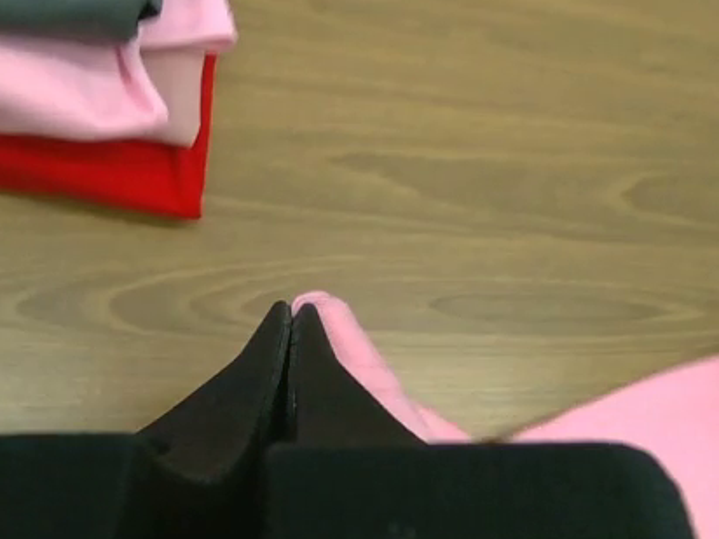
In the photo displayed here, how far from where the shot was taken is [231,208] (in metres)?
0.313

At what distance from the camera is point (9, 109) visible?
0.225 meters

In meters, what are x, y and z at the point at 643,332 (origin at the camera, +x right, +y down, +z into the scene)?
(0.159, 0.035, 0.394)

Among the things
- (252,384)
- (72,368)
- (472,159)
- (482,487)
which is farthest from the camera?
(472,159)

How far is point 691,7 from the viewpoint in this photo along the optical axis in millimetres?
498

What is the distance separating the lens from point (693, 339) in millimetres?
409

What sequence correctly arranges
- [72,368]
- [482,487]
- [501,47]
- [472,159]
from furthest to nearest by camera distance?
[501,47] > [472,159] > [72,368] > [482,487]

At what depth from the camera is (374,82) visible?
0.364m

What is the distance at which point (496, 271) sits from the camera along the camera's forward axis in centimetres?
36.4

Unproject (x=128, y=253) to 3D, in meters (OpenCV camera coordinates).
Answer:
(-0.099, -0.007, 0.288)

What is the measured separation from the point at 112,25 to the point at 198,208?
90mm

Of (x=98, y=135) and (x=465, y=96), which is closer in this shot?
(x=98, y=135)

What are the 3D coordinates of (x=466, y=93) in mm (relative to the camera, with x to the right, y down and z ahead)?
(61, -101, 389)

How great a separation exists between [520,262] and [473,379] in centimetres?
7.2

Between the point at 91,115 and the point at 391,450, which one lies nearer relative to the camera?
the point at 391,450

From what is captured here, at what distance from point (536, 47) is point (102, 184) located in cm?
28.2

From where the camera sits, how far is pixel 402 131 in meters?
0.364

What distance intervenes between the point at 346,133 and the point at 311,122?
0.019 metres

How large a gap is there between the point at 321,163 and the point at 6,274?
0.153 meters

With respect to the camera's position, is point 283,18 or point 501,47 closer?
point 283,18

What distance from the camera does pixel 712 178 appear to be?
454 mm

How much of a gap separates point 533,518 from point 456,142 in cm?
35.7

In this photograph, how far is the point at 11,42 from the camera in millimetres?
218
